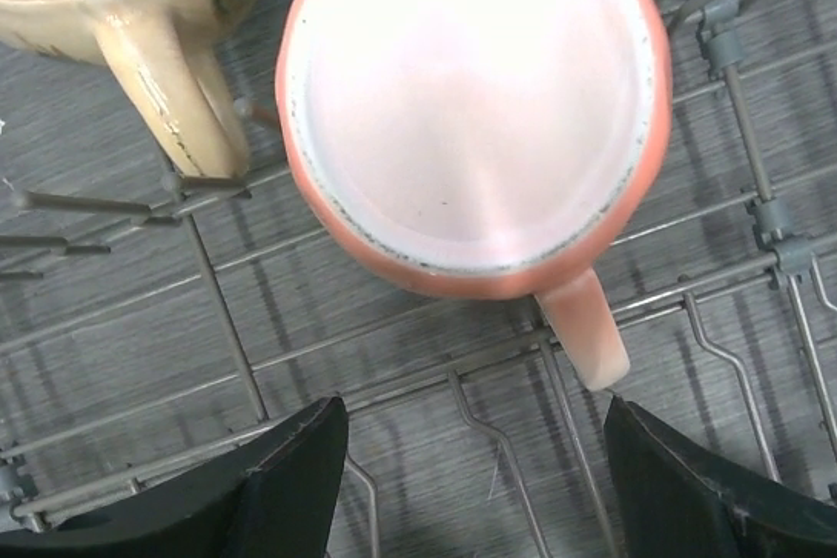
<question>Suppose a robot drags the cream mug near (148, 22) a little to the right. Relative to the image, is that toward the centre or away from the centre?</question>
<answer>toward the centre</answer>
<question>If the pink mug near (476, 111) were packed so it is in the same image column as the cream mug near (148, 22), would that mean pushing it left?</question>
<answer>yes</answer>
